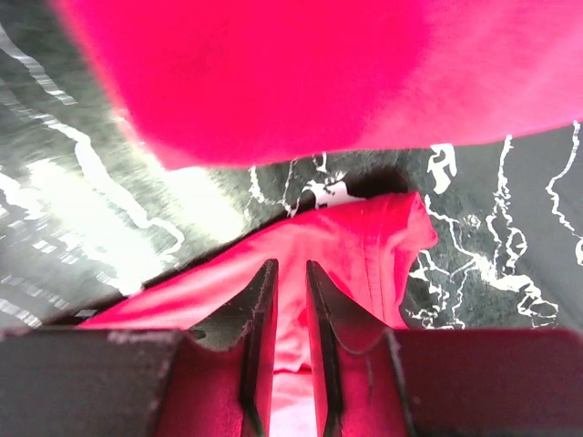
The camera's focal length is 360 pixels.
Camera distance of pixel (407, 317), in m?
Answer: ~0.248 m
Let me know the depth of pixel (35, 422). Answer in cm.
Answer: ~2.9 cm
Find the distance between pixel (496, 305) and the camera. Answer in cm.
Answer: ~25.1 cm
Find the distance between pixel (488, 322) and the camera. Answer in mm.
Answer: ~264 mm
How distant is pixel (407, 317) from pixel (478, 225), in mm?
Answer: ~84 mm
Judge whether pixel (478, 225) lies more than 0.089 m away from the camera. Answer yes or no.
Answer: yes
